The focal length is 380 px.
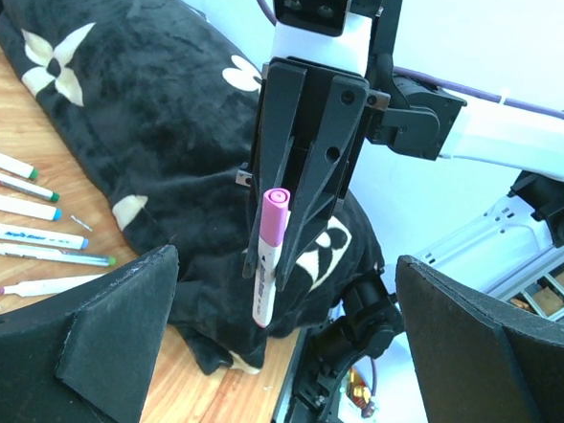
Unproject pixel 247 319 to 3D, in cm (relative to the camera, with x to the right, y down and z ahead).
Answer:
(-3.3, 10.3, 35.8)

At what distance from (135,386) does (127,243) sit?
13.63 inches

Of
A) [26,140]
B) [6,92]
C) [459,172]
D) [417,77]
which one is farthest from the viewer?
[459,172]

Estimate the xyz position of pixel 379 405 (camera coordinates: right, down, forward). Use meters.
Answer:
(0.148, 0.294, 0.561)

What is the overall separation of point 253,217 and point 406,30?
1.938ft

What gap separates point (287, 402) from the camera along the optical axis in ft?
1.434

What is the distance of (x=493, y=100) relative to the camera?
0.370 meters

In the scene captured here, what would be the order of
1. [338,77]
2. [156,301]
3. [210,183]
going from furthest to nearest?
[210,183] > [338,77] > [156,301]

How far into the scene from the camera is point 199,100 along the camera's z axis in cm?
44.4

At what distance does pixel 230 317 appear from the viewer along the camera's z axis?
1.158ft

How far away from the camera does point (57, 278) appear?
13.35 inches

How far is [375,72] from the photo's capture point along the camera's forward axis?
0.973 ft

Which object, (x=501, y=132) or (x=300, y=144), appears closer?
(x=300, y=144)

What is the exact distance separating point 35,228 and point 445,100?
0.394 m

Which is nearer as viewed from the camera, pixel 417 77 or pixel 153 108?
pixel 417 77

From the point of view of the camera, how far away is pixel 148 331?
121 mm

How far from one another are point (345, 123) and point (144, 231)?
11.56 inches

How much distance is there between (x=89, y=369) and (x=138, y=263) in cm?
4.2

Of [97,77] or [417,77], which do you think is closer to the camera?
[417,77]

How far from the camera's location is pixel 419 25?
0.665 meters

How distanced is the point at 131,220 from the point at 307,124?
279 mm

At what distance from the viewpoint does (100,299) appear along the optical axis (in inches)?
3.60

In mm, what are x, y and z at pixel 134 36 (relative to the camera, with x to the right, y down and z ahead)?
(-184, -218, 464)
